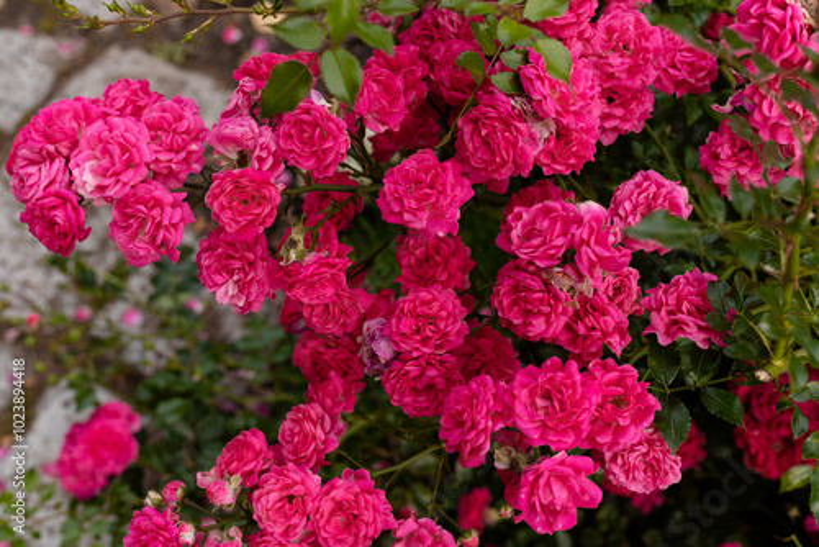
**Question:** distance camera the spot at <561, 429>
[A] 620 mm
[B] 382 mm
**Answer:** [B]

**Question:** How far from the camera would you say the spot at <561, 318> is?
[A] 3317 mm
[B] 810 mm
[C] 400 mm
[D] 1639 mm
**Answer:** [C]

**Question:** Check: the magenta rose near <149, 223> nearer than 910 mm to camera?
[A] No
[B] Yes
**Answer:** [B]

**Question:** How do the serrated leaf near <341, 74> and the pink rose near <425, 194> compare, which is closer to the camera?
[A] the pink rose
[B] the serrated leaf
**Answer:** [B]

**Question:** From where this photo was taken, how far away is the cluster of pink roses near <110, 169>?
[A] 102 mm
[B] 391 mm
[C] 200 mm
[D] 766 mm
**Answer:** [B]

